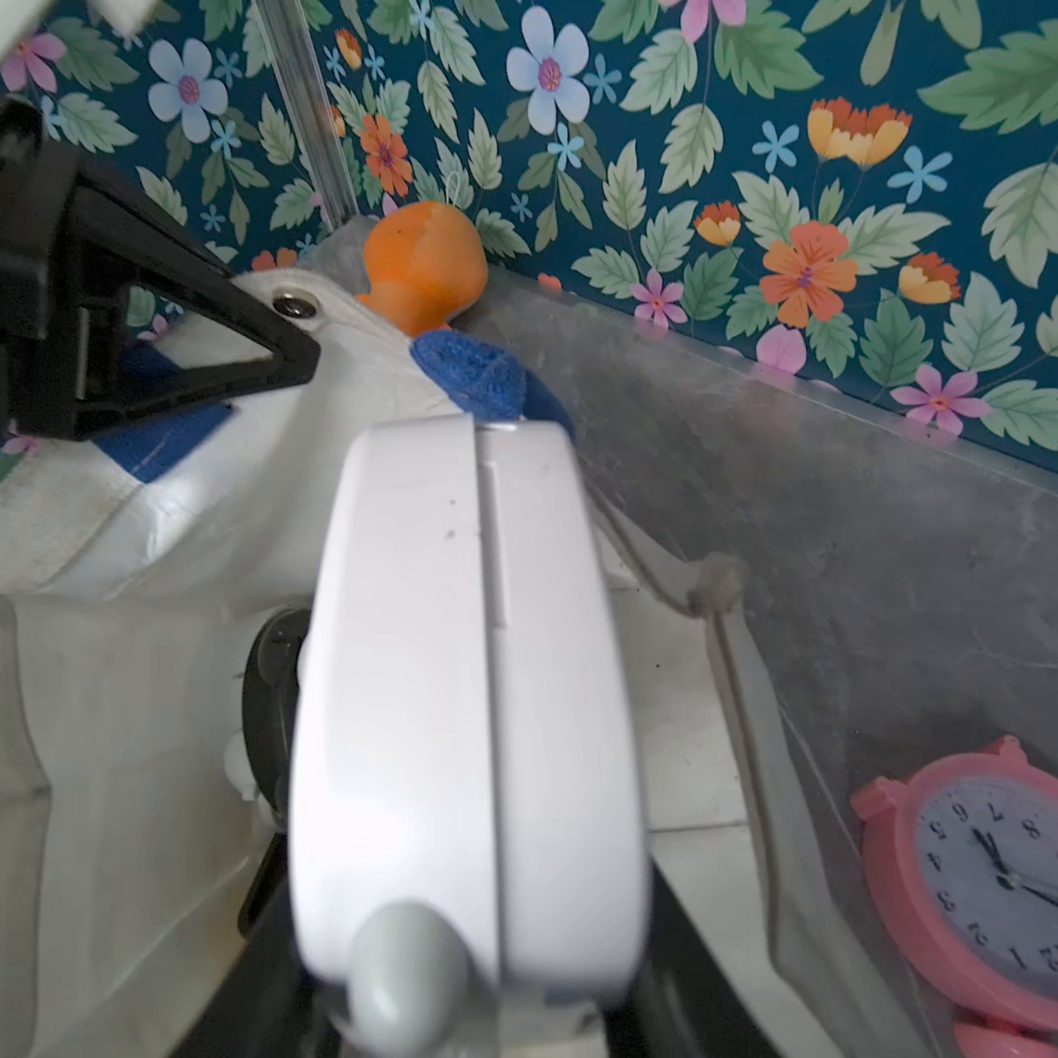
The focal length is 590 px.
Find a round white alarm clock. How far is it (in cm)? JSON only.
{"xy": [462, 686], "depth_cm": 7.0}
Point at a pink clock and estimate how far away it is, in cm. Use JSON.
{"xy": [1011, 880], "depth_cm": 27.6}
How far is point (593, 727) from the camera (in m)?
0.069
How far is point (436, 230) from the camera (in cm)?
54.1
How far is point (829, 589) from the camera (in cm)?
40.1
